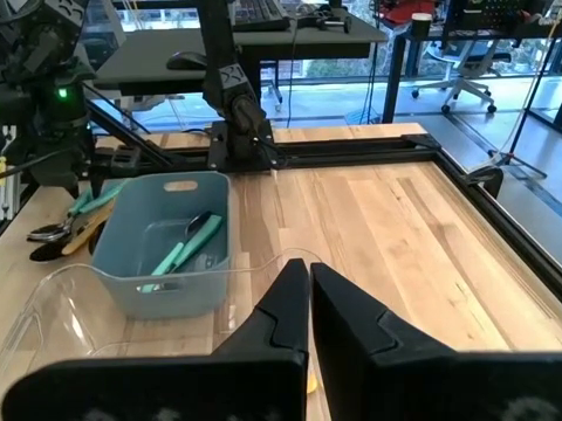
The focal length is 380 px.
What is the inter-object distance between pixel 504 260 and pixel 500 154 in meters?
2.39

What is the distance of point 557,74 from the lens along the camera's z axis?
3.62 m

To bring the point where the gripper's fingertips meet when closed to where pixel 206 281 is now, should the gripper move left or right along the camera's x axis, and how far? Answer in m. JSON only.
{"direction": "left", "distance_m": 0.085}

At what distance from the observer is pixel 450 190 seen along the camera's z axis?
64.3cm

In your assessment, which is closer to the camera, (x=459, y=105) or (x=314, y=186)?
(x=314, y=186)

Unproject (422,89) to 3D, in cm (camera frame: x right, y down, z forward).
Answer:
(133.3, -114.6, 357.2)

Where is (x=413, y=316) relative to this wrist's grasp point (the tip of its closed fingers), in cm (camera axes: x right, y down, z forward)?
(14.0, 10.2, 32.0)

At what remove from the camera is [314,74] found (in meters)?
3.53

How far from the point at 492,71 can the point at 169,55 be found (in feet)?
10.81

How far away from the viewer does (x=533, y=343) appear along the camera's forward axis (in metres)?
0.40

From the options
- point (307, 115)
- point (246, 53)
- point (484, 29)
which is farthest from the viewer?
point (307, 115)

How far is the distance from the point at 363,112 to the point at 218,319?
2.89 m

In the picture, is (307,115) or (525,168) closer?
(525,168)

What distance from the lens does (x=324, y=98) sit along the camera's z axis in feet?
10.93

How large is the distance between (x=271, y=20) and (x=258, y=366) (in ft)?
3.63

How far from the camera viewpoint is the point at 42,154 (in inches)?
18.89

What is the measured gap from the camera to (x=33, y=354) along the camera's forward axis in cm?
38.9

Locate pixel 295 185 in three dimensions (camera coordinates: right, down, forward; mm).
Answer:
(25, -44, 661)

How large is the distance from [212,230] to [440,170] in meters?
0.44

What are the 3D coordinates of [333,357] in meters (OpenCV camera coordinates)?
(0.011, 0.030, 0.078)

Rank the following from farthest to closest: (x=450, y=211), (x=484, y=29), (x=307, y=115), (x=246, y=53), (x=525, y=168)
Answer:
(x=307, y=115) > (x=525, y=168) > (x=484, y=29) > (x=246, y=53) > (x=450, y=211)

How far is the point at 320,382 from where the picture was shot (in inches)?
14.27

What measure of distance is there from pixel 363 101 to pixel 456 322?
10.119 feet

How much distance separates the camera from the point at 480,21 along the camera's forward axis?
6.671ft

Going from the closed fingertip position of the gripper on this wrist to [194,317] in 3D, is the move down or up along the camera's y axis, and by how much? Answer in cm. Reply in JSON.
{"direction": "down", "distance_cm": 10.3}

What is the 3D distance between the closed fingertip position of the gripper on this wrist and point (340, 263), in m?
0.40

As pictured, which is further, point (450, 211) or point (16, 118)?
point (450, 211)
